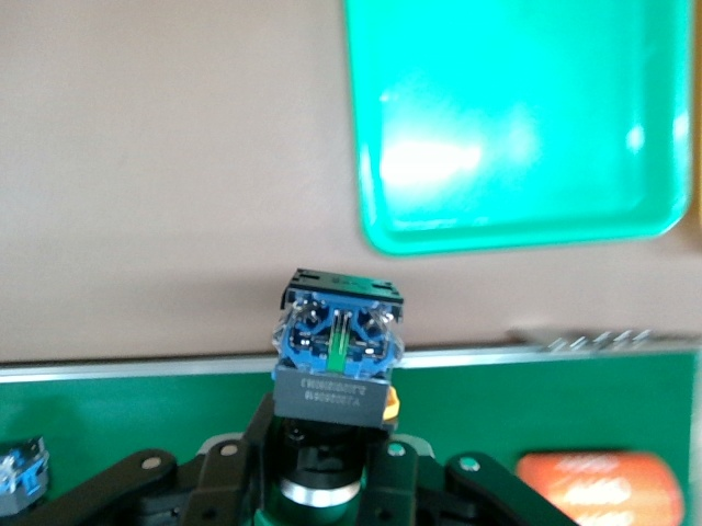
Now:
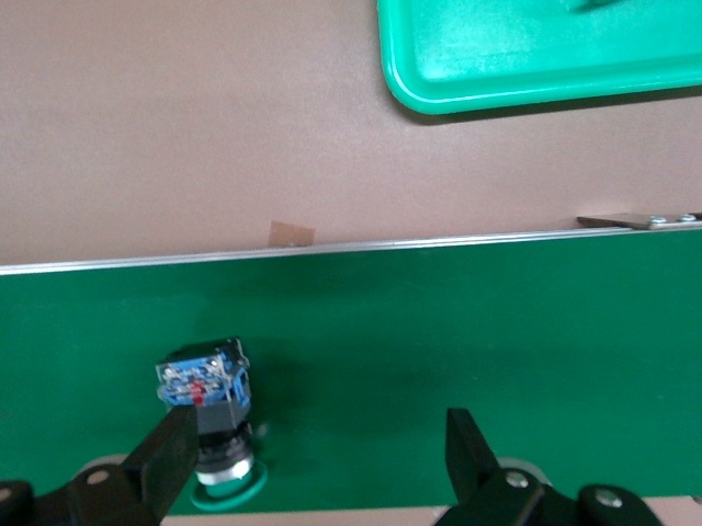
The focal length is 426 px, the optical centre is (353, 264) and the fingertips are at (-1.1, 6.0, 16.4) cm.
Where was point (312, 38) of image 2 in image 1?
[306, 194]
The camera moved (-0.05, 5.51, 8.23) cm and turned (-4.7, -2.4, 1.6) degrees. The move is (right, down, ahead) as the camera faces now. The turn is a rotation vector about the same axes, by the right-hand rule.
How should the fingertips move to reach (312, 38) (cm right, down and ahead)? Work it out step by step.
In image 1: (306, 194)
Lens distortion: small
Corrected for the turn = (306, 194) rotated by (4.7, 2.4, -1.6) degrees = (321, 159)
Parallax in y = 159 - 38 = 121 px
Pixels from centre = 159 - 264 = -105 px
Depth = (focal length * move down - pixels from centre * move ahead) / parallax = (426 * 5.51 - (-105) * 8.23) / 121 = (2347.26 - (-864.15)) / 121 = 3211.41 / 121 = 26.5 cm
Right of the camera = (x - centre x) * depth / focal length = (312 - 353) * 26.5 / 426 = -2.6 cm
Down from the camera = (y - centre y) * depth / focal length = (38 - 264) * 26.5 / 426 = -14.1 cm
Offset = (right, down, depth) - fingertips = (-2.6, -14.1, 26.5) - (-1.1, 6.0, 16.4) = (-1.5, -20.1, 10.1) cm
If I closed now, would that point be between the fingertips? no
